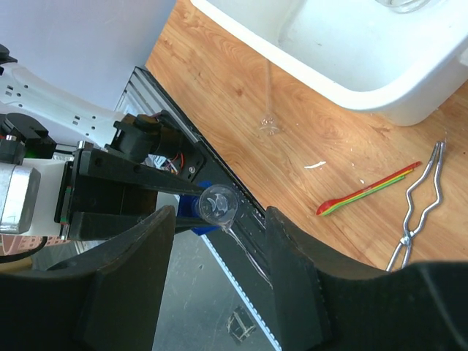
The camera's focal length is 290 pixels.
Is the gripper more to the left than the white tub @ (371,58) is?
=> Yes.
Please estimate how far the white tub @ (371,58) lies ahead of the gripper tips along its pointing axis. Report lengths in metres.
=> 0.289 m.
